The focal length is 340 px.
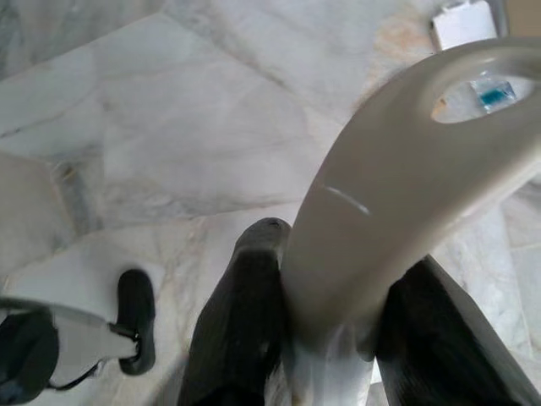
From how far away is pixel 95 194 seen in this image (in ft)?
2.304

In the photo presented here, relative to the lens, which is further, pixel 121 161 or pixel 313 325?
pixel 121 161

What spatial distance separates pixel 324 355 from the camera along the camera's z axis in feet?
0.221

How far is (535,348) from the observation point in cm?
64.2

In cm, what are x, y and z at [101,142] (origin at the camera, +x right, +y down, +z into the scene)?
(-35.2, -11.9, 71.3)

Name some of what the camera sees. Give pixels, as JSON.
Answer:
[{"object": "beige handle", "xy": [406, 178]}]

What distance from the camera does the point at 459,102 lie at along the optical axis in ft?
2.153

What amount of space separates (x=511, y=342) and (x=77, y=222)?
88.7 centimetres

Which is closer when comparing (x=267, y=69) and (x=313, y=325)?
(x=313, y=325)

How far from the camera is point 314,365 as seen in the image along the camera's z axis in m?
0.069

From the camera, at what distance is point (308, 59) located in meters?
0.689

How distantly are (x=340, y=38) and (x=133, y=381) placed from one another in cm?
79.2

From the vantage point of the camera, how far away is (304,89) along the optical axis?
685 mm

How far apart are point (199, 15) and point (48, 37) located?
37.9 cm

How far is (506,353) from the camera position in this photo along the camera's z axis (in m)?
0.057

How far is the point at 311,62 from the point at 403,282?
27.27 inches

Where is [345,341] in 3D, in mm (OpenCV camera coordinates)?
(15, 27, 66)
